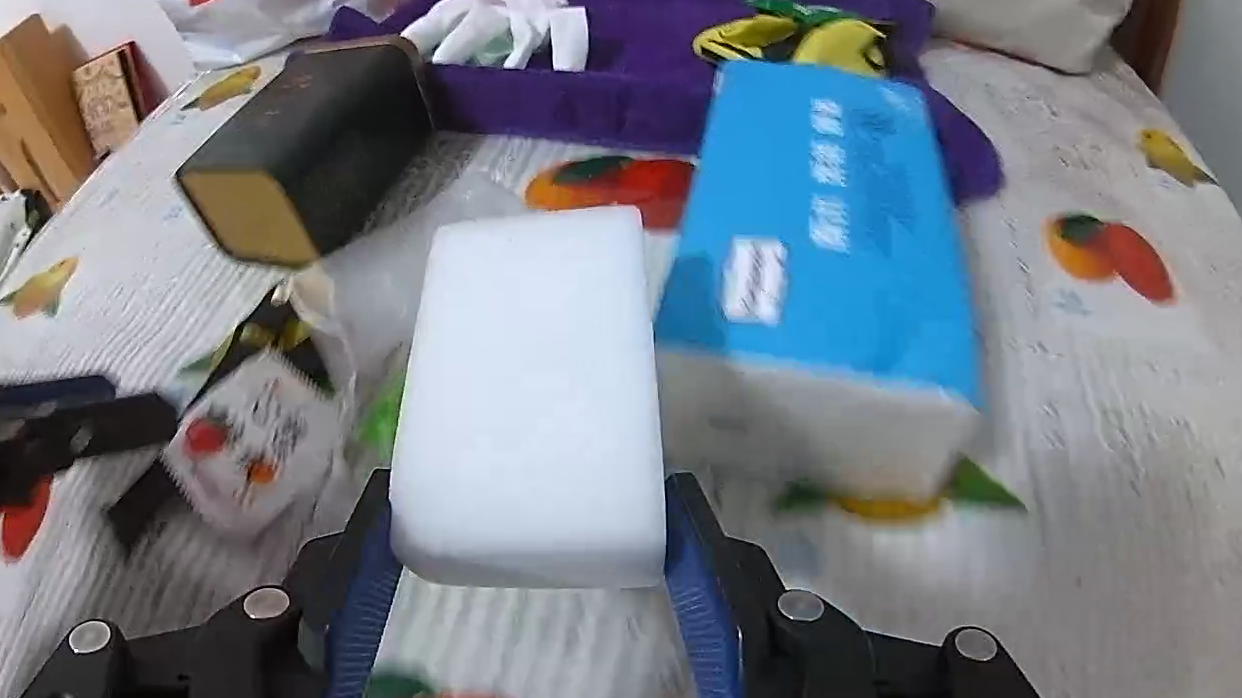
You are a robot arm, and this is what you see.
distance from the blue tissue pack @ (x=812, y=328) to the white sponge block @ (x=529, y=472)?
8 cm

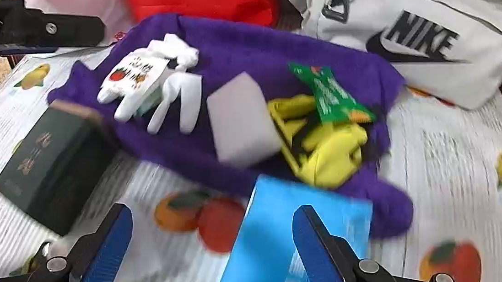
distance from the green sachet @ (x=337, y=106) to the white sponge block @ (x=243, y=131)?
9 cm

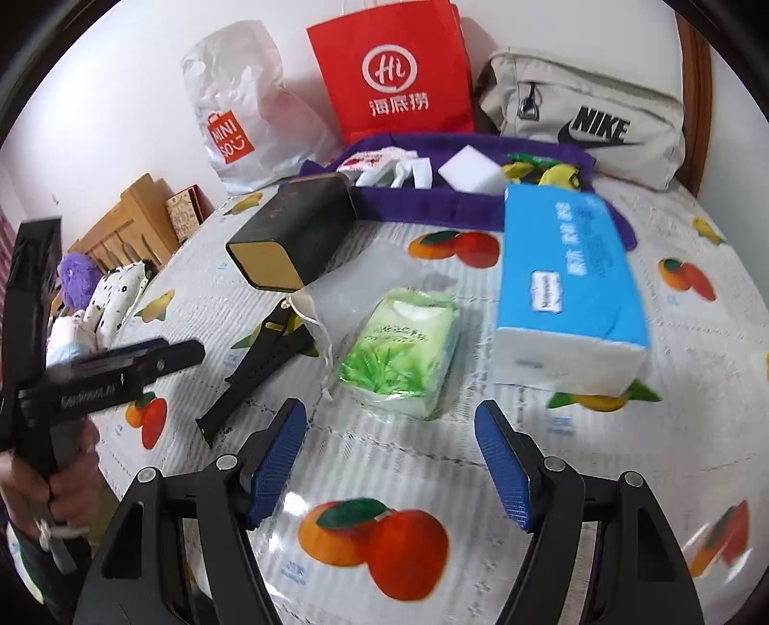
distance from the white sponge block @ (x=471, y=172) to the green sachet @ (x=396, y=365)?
22 cm

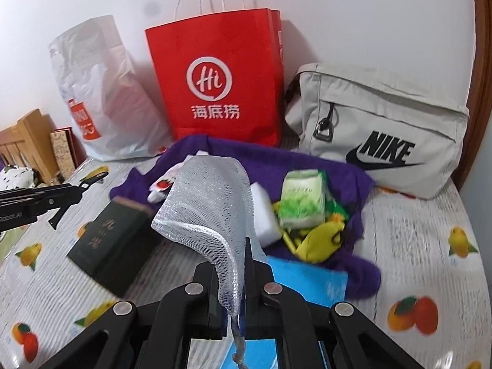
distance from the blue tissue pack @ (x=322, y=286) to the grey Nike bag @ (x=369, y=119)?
26 cm

